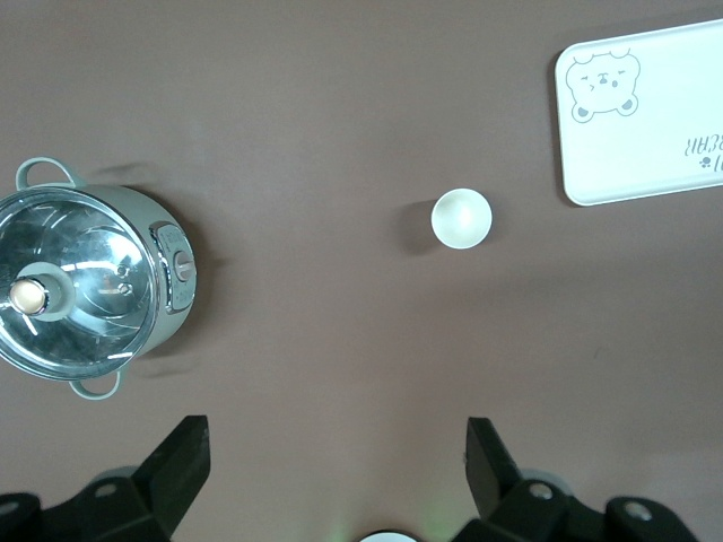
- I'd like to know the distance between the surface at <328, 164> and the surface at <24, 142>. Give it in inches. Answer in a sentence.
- The direct distance between the surface at <328, 164> and the surface at <24, 142> works out to 17.5 inches.
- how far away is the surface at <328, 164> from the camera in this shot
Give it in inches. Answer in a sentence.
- The camera is separated from the surface at <328, 164> by 24.9 inches.
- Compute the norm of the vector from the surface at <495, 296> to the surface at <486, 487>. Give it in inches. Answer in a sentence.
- A string stretched from the surface at <495, 296> to the surface at <486, 487> would measure 22.1 inches.
